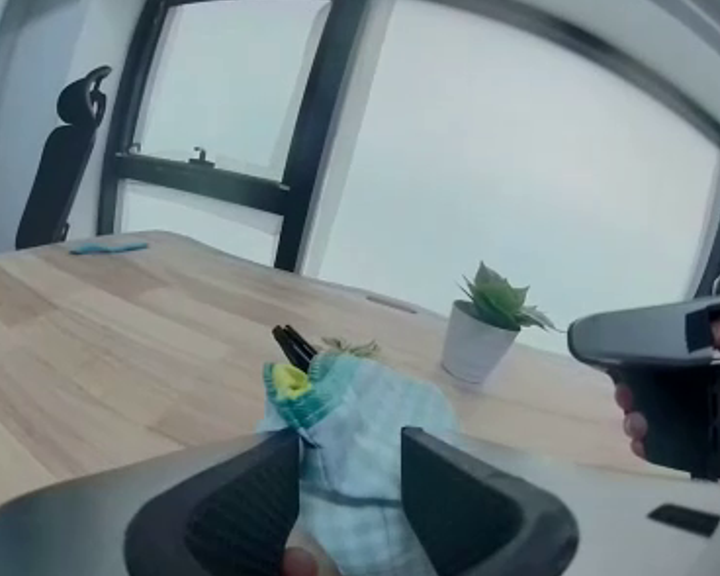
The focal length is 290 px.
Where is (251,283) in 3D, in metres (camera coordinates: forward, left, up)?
(0.557, 0.214, 0.010)

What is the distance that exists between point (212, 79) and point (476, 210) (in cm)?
109.1

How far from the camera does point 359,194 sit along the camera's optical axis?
38.60 inches

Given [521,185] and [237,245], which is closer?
[521,185]

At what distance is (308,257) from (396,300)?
0.459 meters

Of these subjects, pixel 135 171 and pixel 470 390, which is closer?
pixel 470 390

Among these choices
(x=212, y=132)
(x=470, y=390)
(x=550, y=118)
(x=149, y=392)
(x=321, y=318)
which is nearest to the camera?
(x=149, y=392)

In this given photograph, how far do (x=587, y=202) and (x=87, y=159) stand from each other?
5.010ft

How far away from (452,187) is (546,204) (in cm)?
33.3

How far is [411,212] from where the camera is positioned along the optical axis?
0.969 meters

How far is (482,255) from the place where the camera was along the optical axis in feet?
3.180

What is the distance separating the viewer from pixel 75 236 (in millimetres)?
904

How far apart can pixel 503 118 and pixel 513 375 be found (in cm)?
83.2

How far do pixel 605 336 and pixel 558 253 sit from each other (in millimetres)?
987

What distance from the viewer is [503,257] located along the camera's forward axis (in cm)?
95.9

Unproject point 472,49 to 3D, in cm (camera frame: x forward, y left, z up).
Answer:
(80.5, -38.4, 80.1)

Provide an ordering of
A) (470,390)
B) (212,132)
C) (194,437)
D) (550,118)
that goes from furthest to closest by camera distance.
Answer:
(212,132), (550,118), (470,390), (194,437)

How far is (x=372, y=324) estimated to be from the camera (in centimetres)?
52.6

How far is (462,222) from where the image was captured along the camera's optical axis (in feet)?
3.125

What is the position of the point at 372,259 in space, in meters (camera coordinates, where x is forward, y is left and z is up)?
(1.027, -0.045, 0.100)

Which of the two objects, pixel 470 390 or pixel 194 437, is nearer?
pixel 194 437

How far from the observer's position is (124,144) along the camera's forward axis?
95.9 centimetres

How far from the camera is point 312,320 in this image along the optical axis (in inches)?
18.54
